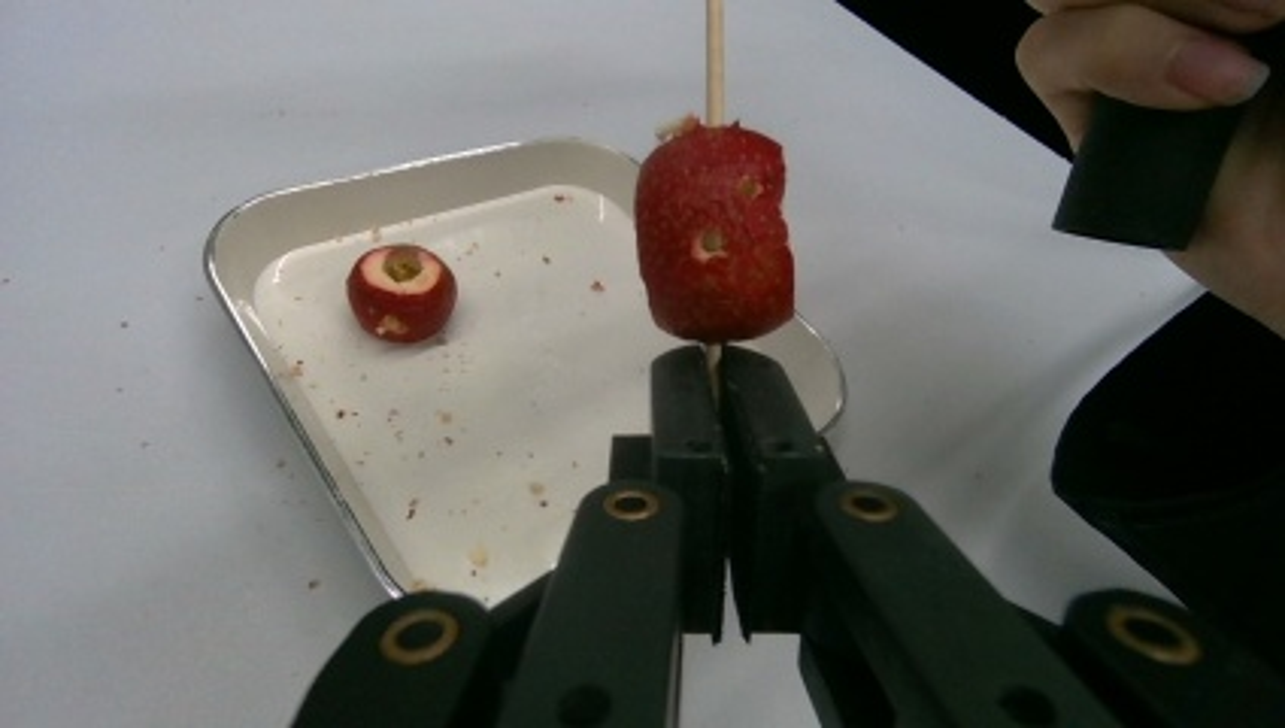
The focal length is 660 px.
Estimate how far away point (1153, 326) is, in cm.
31.7
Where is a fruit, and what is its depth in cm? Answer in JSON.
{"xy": [398, 280], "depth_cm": 18.9}
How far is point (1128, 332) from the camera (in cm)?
30.9
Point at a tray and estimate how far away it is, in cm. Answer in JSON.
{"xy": [456, 426], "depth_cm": 17.8}
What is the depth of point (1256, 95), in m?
0.141
